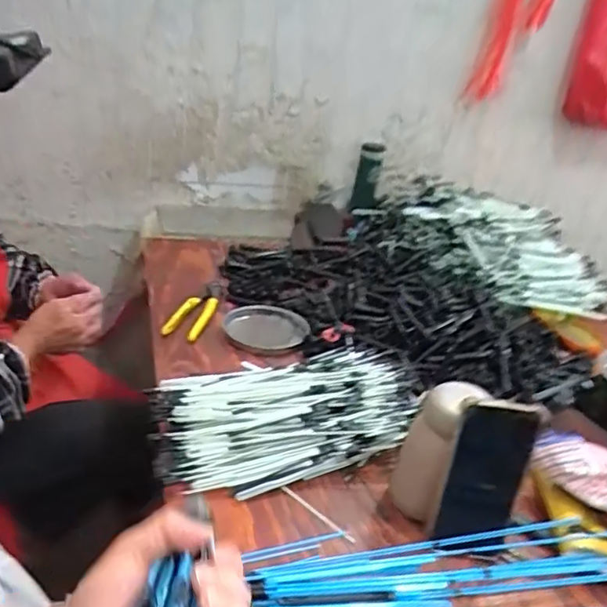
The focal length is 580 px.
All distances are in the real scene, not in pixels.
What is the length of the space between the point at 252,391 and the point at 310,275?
489 mm

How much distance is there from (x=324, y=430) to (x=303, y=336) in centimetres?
27.1

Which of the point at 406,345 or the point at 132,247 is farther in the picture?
the point at 132,247

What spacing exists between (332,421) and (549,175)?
1.327m

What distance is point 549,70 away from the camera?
5.186 ft

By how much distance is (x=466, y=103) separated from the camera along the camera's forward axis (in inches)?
61.92

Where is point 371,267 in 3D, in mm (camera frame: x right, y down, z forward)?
(124, -58, 1182)

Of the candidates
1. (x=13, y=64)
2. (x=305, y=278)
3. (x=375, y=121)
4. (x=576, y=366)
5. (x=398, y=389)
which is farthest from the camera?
(x=375, y=121)

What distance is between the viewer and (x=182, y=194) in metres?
1.442

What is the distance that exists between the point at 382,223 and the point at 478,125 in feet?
1.176

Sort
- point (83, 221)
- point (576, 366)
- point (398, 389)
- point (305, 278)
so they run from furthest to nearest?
point (83, 221), point (305, 278), point (576, 366), point (398, 389)

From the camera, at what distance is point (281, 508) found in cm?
60.4

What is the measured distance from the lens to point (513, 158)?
169.2cm

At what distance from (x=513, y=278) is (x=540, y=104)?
65.3cm

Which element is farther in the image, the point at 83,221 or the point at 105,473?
the point at 83,221

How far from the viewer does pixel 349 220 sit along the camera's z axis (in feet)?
4.862

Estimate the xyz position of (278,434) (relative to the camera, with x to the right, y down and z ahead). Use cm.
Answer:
(-3.0, 15.1, 63.6)

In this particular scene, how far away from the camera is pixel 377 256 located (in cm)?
123.3

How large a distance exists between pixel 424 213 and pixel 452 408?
32.06 inches

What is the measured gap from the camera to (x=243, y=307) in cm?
96.5

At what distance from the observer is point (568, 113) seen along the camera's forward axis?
1622 millimetres

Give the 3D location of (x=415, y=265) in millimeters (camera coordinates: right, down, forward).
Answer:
(208, -59, 1185)

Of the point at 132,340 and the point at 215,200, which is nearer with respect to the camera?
the point at 215,200
